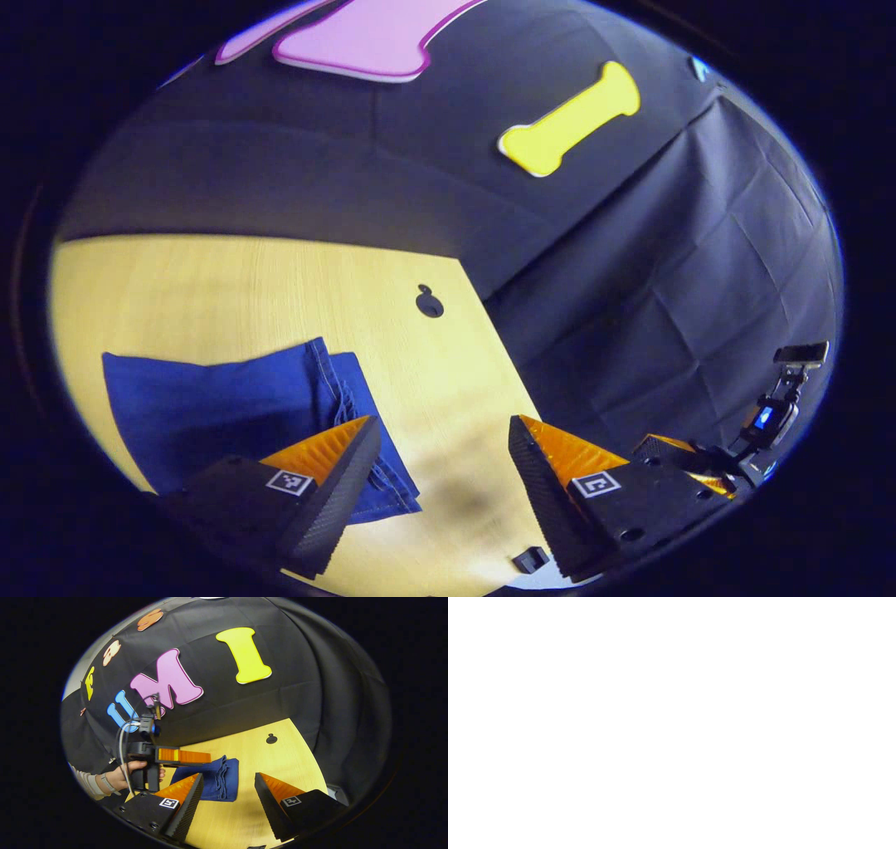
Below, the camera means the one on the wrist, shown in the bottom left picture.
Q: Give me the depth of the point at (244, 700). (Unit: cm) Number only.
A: 51.2
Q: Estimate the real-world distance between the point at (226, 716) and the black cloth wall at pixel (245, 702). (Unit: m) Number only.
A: 0.127
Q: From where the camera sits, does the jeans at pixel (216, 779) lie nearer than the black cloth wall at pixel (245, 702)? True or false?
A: true
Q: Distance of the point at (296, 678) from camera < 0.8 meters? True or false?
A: true
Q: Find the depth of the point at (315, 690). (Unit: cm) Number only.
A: 43.9
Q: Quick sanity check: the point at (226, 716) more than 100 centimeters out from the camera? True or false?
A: false
